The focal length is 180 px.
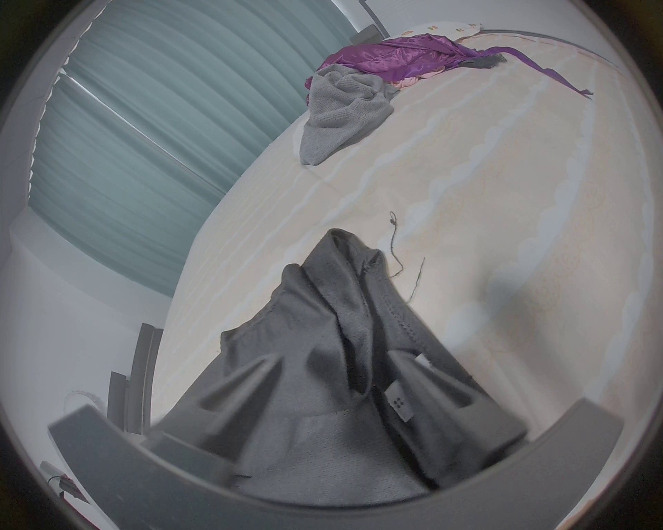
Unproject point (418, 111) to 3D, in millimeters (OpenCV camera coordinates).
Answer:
(120, -212, 185)

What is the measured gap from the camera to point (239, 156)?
3.907ft

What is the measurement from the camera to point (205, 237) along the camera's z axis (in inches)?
29.94

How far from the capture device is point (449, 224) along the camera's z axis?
10.4 centimetres

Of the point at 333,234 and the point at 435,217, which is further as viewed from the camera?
the point at 333,234

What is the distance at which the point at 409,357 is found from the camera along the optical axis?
85mm

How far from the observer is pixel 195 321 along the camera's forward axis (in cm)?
32.7

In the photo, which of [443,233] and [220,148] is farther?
[220,148]

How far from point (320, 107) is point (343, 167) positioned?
12.7 centimetres

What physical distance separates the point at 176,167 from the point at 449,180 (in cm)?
179.9

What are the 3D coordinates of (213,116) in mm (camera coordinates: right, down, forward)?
(-863, -1083, 921)

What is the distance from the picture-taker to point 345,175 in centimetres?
20.7

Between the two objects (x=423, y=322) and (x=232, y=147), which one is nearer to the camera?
(x=423, y=322)

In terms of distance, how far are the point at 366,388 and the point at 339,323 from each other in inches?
1.74

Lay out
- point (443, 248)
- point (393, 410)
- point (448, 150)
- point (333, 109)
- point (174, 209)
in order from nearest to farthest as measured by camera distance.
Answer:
point (393, 410) < point (443, 248) < point (448, 150) < point (333, 109) < point (174, 209)

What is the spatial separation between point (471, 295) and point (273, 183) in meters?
0.426

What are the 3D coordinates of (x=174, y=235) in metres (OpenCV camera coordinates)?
(-1.574, -0.298, 1.428)

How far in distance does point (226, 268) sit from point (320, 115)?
1.056 feet

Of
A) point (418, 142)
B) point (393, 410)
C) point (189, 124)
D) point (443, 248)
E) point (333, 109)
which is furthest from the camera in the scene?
point (189, 124)

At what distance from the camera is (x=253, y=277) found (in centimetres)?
22.9

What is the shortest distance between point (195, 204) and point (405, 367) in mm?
1860

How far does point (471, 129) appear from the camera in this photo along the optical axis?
0.396 feet

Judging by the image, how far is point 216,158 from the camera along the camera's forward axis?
1.134 metres
